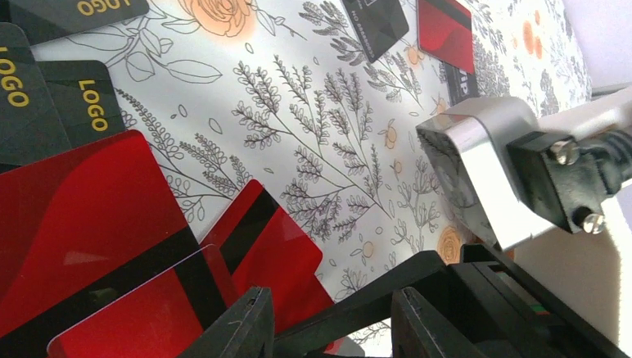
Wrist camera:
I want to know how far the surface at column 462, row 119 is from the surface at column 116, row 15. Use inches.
4.4
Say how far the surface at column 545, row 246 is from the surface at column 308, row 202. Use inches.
3.8
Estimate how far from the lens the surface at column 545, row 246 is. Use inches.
4.5
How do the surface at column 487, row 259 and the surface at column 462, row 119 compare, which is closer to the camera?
surface at column 462, row 119
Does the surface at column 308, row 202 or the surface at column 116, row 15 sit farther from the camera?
surface at column 308, row 202
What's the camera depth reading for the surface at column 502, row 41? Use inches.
13.6
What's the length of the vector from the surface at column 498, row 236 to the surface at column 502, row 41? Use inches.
12.5
